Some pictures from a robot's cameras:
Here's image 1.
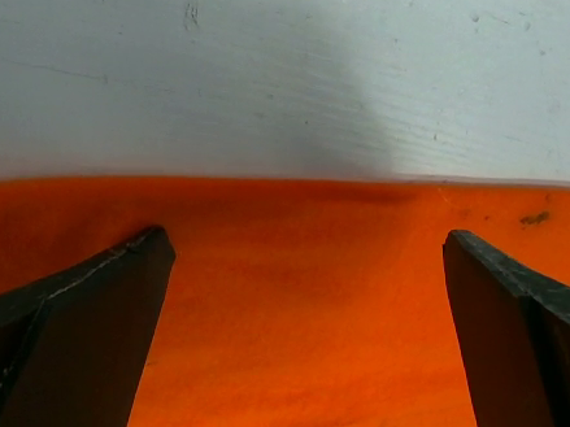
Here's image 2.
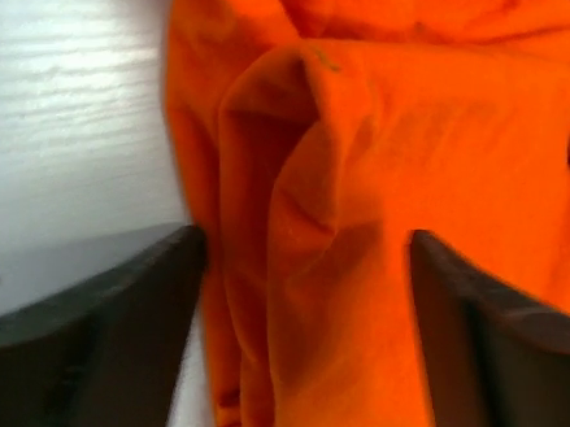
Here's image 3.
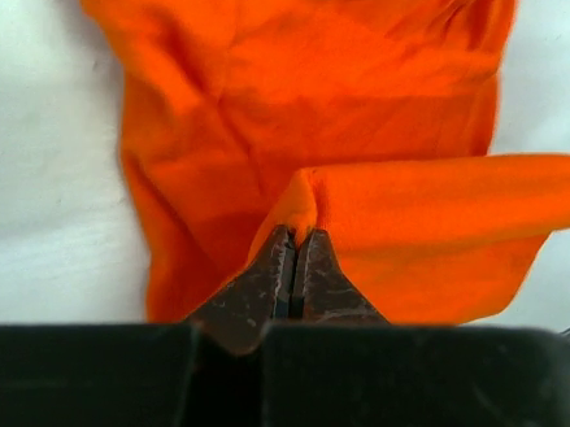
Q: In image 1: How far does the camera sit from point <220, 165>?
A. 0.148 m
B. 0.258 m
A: A.
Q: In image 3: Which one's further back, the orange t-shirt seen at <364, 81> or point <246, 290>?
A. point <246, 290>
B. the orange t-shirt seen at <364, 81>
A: B.
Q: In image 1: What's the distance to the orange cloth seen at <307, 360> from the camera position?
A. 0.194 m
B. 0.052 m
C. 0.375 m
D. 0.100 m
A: A.
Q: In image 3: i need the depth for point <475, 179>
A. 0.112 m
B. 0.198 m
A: B.
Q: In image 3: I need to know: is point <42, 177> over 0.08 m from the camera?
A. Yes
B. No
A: A.
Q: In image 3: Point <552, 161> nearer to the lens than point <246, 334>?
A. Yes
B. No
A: B.
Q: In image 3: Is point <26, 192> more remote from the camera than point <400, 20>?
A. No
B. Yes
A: A.
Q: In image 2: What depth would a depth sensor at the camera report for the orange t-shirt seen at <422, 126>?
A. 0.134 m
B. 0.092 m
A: A.
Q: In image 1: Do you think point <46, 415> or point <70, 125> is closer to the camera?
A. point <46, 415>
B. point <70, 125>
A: A.
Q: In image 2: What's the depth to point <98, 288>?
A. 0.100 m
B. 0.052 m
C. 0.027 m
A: A.
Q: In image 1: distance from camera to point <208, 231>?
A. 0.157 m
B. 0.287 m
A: A.
